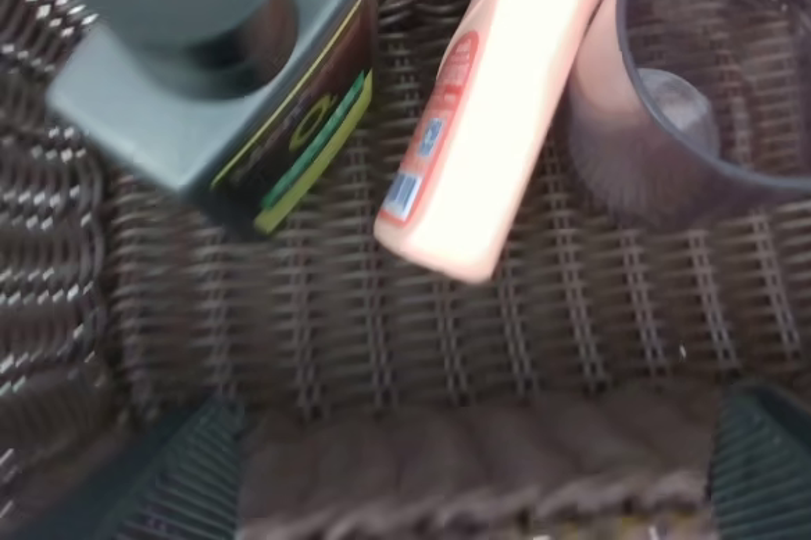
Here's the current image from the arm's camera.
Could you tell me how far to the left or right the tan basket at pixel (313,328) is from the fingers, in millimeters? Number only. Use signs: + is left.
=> +42
